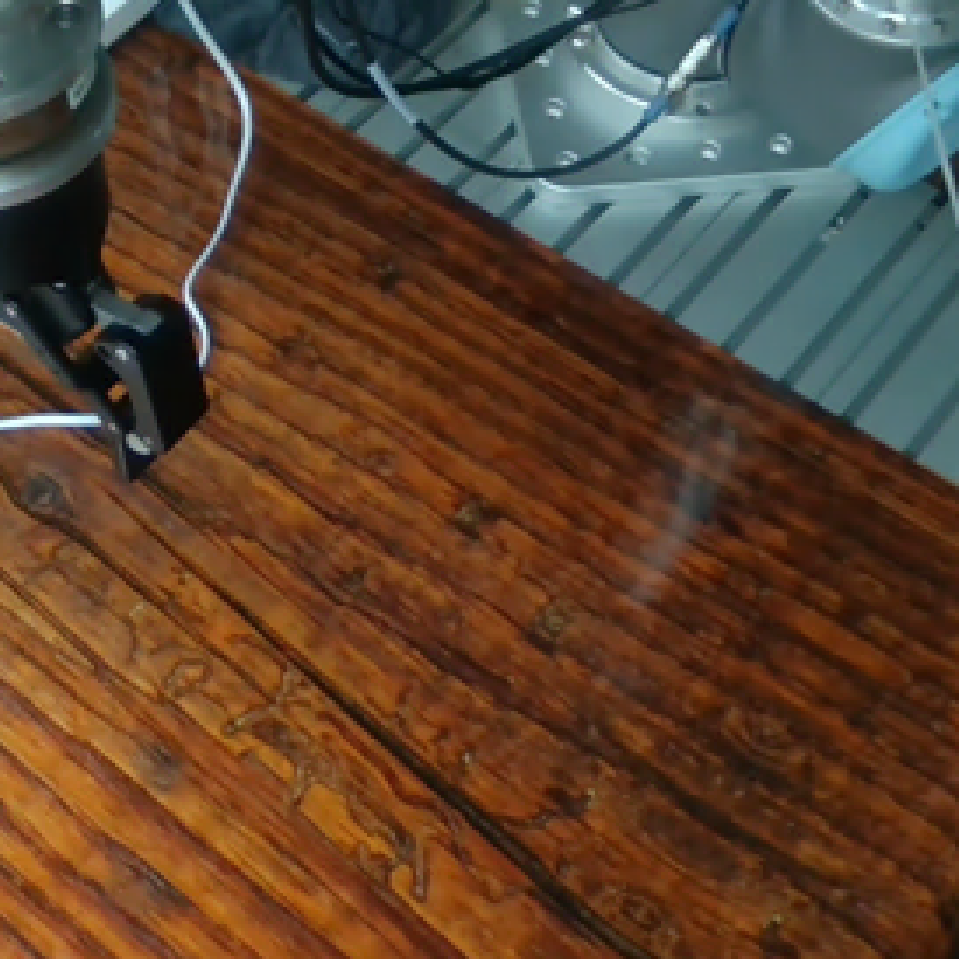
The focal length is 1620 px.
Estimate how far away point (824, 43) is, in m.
0.855
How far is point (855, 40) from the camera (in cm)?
83.8
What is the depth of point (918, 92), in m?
0.850
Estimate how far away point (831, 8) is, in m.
0.836
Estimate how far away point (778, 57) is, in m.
0.896
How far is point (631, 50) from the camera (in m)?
0.989
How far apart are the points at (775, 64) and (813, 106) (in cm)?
3.3
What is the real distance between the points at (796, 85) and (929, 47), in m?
0.083
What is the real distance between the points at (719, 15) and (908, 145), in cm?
13.4
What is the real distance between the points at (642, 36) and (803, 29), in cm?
13.2
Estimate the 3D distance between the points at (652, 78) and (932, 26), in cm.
20.8
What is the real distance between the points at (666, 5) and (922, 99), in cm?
16.9
